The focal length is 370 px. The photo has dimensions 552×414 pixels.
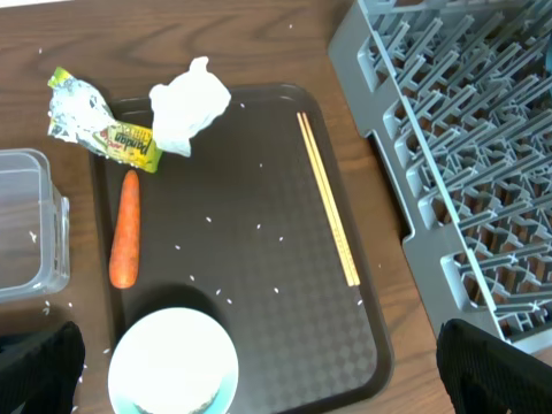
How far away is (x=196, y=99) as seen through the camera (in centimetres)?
46.5

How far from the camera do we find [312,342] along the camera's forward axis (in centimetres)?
42.7

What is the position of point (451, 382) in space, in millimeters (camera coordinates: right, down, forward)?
(43, 43, 92)

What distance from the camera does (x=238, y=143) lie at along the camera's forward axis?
1.589ft

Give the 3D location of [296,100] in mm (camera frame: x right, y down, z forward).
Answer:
(27, -148, 522)

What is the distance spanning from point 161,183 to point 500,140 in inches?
19.32

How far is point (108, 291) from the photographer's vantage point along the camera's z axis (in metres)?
0.40

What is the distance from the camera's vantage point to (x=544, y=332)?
1.510 ft

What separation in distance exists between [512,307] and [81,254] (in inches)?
19.92

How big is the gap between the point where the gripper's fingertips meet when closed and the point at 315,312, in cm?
35.8

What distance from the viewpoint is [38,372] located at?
2.93 inches

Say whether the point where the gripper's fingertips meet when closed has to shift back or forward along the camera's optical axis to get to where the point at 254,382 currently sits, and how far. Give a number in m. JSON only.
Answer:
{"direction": "forward", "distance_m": 0.306}

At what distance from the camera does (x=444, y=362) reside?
9.5 cm

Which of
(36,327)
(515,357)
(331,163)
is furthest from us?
(331,163)

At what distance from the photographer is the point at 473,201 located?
0.53 m

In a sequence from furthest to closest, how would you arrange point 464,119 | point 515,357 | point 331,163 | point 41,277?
point 464,119, point 331,163, point 41,277, point 515,357

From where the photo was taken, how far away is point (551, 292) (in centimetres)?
47.6

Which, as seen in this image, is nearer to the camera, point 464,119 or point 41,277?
point 41,277

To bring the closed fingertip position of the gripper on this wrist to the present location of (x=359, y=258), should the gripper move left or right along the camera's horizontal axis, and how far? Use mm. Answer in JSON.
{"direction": "right", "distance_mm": 108}

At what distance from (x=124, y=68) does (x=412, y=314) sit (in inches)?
19.19

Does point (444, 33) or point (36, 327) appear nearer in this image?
point (36, 327)

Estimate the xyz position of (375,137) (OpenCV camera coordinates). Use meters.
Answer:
(0.130, -0.092, 0.497)

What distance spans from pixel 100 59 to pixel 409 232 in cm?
46.9

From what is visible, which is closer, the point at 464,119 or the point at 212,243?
the point at 212,243

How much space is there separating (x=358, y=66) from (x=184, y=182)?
277 mm

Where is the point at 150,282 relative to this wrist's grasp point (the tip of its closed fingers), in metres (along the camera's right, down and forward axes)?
(-0.136, 0.050, 0.314)

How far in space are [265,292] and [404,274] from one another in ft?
0.60
